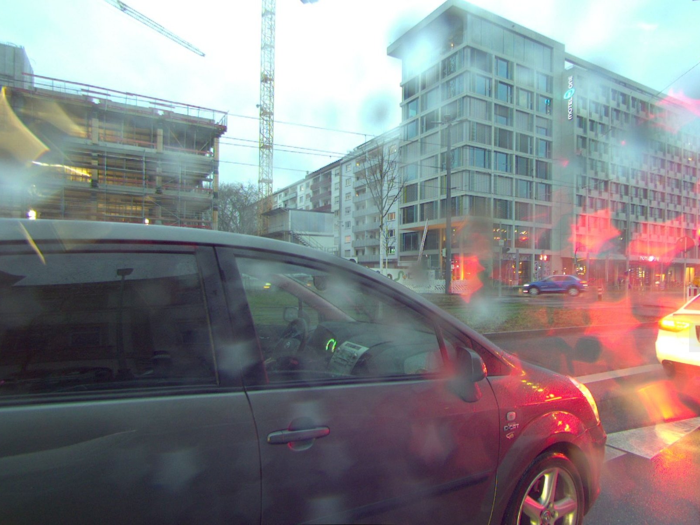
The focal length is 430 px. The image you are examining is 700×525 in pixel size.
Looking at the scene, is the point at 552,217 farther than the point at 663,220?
No

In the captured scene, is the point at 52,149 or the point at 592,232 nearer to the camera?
the point at 52,149

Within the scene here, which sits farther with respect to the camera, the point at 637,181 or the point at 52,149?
the point at 637,181

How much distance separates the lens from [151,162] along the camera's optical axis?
147 feet

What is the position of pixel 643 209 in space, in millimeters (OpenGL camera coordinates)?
(49848, 8671, -73368)

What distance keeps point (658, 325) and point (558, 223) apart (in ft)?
213

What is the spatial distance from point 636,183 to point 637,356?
80.8 metres

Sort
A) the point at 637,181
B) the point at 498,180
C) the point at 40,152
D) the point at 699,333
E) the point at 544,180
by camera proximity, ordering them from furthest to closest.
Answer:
the point at 637,181 → the point at 544,180 → the point at 498,180 → the point at 40,152 → the point at 699,333

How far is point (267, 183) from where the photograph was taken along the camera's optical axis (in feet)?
217

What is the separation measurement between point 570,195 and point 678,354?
65158mm

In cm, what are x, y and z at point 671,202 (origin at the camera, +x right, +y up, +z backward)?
(5790, 1032, -7796)

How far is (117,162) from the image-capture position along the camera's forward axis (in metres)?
44.6

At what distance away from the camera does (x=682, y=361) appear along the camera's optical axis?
5.33 metres

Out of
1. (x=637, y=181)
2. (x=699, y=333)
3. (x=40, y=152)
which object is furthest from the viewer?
(x=637, y=181)

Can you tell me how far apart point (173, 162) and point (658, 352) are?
45819 mm

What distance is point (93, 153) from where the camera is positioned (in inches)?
1538

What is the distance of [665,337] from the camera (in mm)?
5643

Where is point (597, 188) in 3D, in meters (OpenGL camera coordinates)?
(38.12, 10.94, -66.59)

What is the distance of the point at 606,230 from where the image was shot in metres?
67.6

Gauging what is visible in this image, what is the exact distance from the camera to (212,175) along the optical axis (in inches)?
1742

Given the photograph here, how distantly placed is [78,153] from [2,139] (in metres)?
6.29

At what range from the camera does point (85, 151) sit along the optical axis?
133ft

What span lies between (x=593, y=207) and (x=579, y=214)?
3.61 metres
